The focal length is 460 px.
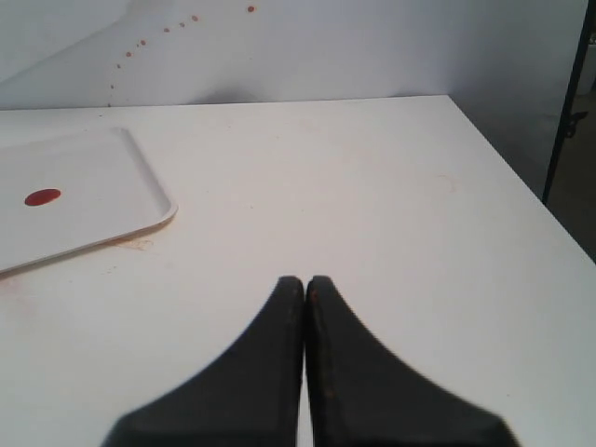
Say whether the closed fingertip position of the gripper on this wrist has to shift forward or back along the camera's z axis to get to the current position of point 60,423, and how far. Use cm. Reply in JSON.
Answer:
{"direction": "forward", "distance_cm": 16.3}

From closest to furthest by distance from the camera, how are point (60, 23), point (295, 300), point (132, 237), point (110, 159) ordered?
1. point (295, 300)
2. point (132, 237)
3. point (110, 159)
4. point (60, 23)

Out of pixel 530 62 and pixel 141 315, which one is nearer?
pixel 141 315

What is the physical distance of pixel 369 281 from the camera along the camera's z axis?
384mm

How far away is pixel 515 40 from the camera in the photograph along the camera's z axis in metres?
0.700

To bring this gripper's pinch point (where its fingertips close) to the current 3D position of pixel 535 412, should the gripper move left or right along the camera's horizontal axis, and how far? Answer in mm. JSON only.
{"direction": "right", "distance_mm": 145}

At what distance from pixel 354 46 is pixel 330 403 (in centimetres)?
69.2

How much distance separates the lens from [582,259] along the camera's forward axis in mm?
406

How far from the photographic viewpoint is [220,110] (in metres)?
0.709

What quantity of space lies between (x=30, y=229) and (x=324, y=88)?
0.463 meters

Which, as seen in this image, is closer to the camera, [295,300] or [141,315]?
[295,300]

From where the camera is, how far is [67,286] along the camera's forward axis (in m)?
0.384

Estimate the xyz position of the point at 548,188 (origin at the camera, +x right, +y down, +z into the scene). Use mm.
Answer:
(459, -29, 846)

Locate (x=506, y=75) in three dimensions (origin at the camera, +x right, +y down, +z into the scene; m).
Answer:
(0.330, -0.203, 0.732)

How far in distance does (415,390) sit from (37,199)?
52.5cm

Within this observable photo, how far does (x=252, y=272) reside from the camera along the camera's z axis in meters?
0.395

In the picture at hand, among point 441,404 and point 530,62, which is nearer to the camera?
point 441,404

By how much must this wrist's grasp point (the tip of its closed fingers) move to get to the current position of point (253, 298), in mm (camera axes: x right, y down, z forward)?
(-37, 42, 249)

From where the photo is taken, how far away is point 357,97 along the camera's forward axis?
0.744 meters

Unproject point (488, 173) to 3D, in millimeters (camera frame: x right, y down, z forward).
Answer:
(221, -35, 534)

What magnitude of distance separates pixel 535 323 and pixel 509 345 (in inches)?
1.31

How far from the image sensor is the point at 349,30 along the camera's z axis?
682 mm

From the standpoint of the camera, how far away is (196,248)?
424 millimetres

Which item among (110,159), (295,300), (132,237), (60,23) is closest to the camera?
(295,300)

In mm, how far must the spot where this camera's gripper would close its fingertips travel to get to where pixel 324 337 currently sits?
37

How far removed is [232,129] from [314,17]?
0.203 metres

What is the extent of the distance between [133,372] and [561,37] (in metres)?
0.732
